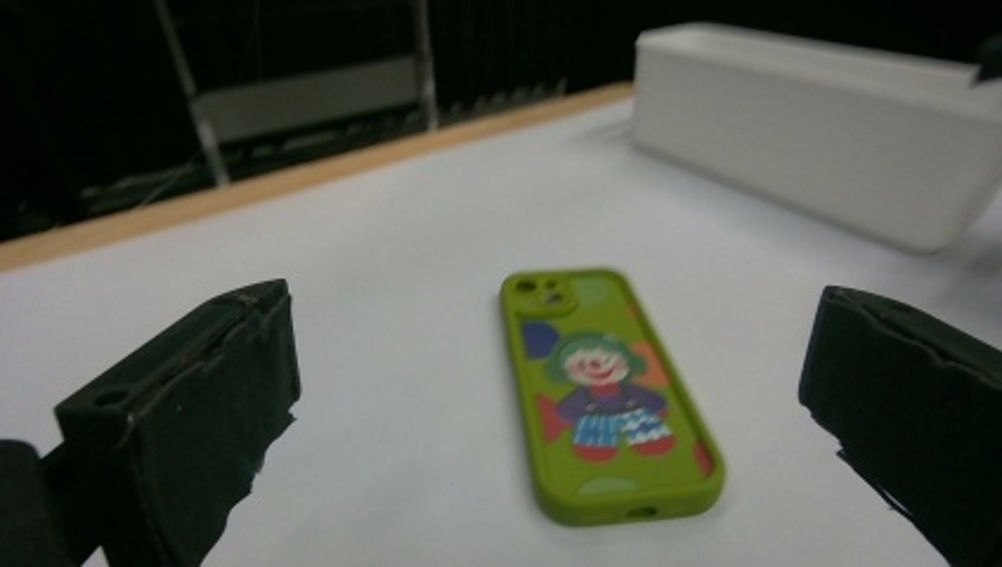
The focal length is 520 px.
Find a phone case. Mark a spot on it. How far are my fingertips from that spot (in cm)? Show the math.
Where the fingertips would meet: at (544, 318), depth ≈ 11.4 cm
Phone case: at (625, 454), depth ≈ 20.5 cm
Forward = object depth - fingertip depth = 20.5 - 11.4 = 9.1 cm
Right of the fingertips ≈ 4.0 cm
Down from the fingertips ≈ 6.1 cm
Distance = sqrt(forward^2 + right^2 + down^2) = sqrt(9.1^2 + 4.0^2 + 6.1^2) = 11.7 cm
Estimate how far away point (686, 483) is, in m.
0.195
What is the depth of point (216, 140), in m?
1.556
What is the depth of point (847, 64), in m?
0.400
